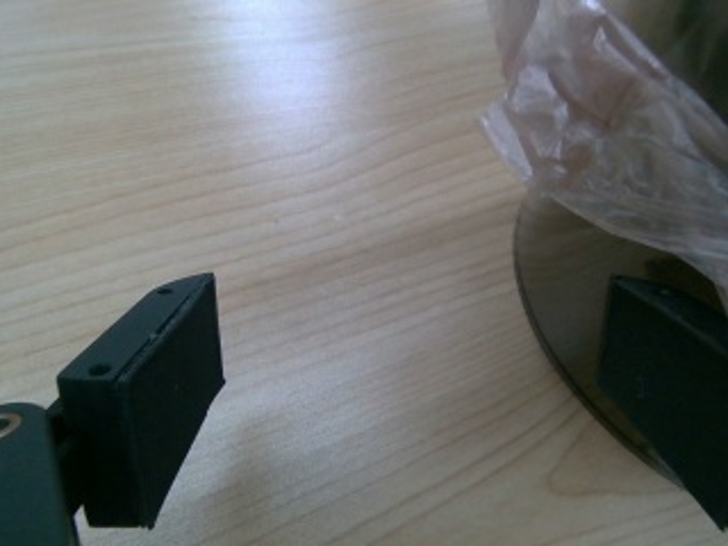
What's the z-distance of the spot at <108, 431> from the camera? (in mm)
About 64 millimetres from the camera.

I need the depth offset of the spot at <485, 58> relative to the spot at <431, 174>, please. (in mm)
Approximately 41 millimetres.

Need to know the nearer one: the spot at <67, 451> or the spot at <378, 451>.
I'd say the spot at <67, 451>.

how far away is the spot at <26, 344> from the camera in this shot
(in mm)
131 millimetres.

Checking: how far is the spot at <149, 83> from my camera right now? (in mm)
Estimated at 195 millimetres.

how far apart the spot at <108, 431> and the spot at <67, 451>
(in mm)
My estimate is 5 millimetres.

